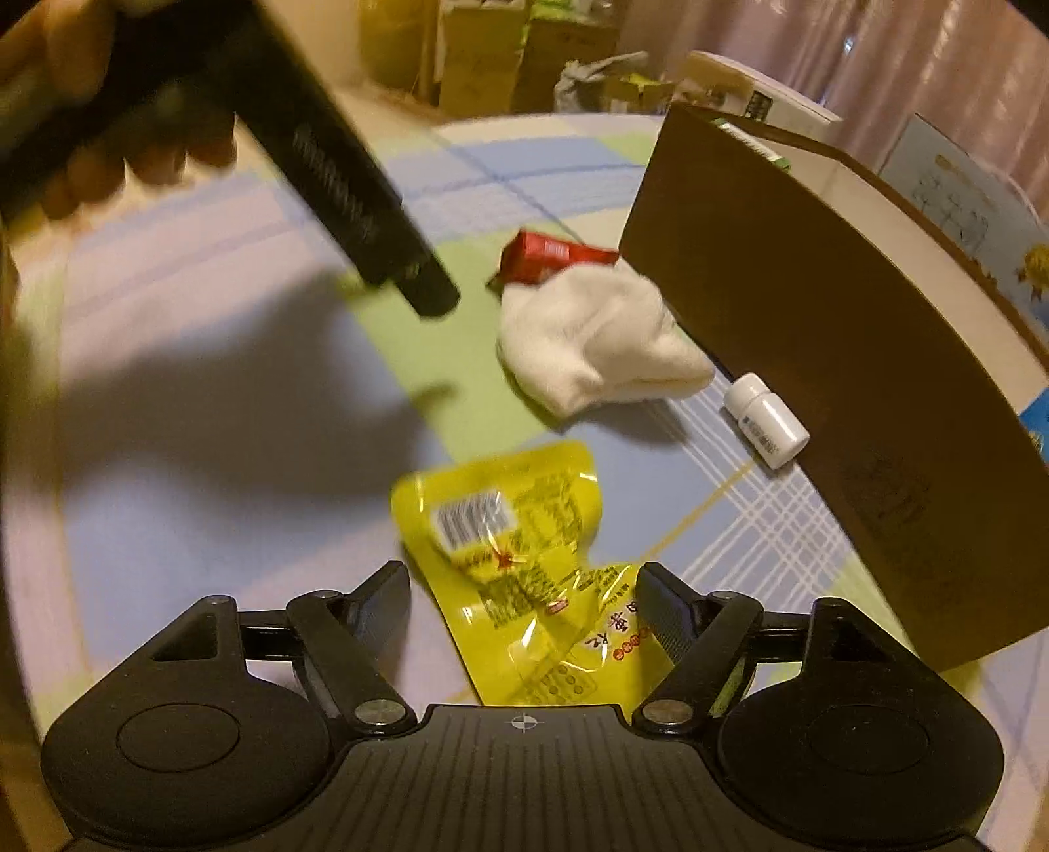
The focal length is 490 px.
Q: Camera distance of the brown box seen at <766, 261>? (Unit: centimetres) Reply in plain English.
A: The distance from the camera to the brown box seen at <766, 261> is 21.3 centimetres.
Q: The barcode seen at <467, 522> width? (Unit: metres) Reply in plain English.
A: A grasp on the barcode seen at <467, 522> requires a jaw opening of about 0.015 metres.
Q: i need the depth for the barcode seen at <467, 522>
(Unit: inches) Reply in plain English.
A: The camera sees the barcode seen at <467, 522> at a depth of 6.1 inches.
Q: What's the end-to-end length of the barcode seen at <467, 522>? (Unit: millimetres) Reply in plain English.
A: The maximum extent of the barcode seen at <467, 522> is roughly 25 millimetres.
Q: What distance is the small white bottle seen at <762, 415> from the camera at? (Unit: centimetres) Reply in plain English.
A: The distance from the camera to the small white bottle seen at <762, 415> is 22.4 centimetres.
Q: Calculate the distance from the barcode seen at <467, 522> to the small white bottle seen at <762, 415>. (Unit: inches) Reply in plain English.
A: The 3D distance between the barcode seen at <467, 522> and the small white bottle seen at <762, 415> comes to 6.2 inches.
